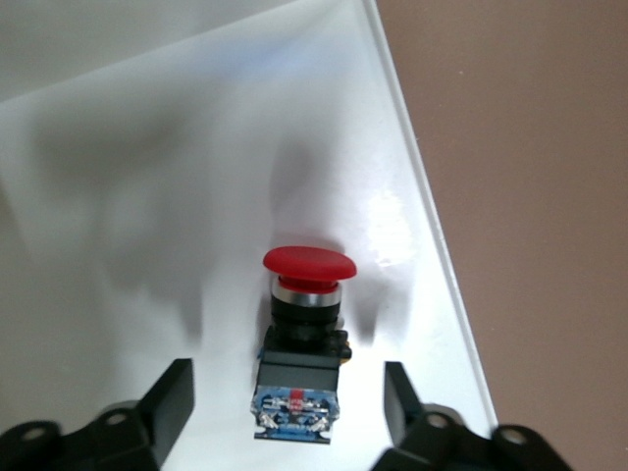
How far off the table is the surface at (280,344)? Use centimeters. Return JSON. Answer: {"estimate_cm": 2.3}
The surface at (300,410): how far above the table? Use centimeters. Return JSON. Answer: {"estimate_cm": 3.0}
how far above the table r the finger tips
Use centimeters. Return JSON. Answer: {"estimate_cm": 4.0}
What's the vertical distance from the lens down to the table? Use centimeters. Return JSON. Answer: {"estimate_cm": 19.6}
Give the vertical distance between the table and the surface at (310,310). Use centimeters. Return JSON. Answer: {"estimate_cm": 2.6}
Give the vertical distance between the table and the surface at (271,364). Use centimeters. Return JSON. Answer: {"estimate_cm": 2.8}
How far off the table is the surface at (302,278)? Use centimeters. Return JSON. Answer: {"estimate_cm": 2.4}
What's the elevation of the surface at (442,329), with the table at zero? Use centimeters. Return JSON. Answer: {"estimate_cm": 0.0}
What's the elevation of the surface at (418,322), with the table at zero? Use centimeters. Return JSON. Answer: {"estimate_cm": 0.0}
